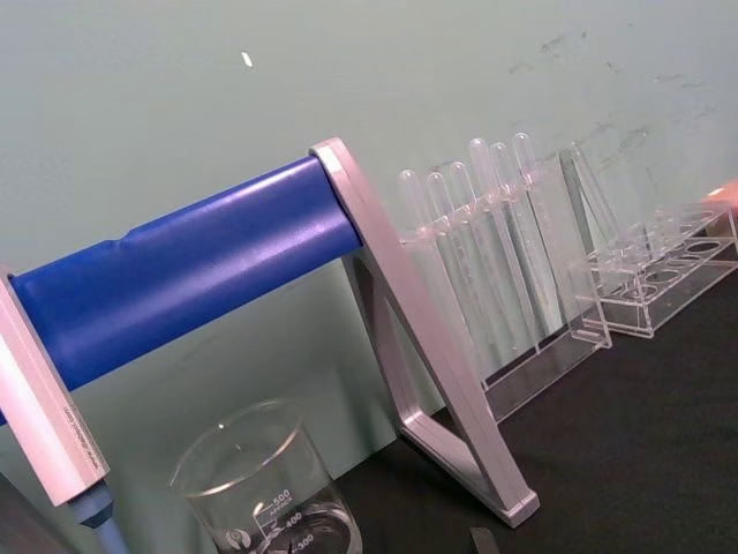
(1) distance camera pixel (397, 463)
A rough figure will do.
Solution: 45 cm.
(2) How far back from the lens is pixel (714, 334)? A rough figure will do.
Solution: 44 cm.
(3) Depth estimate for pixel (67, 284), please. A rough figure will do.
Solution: 24 cm.
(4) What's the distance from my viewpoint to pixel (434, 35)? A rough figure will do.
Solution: 50 cm.
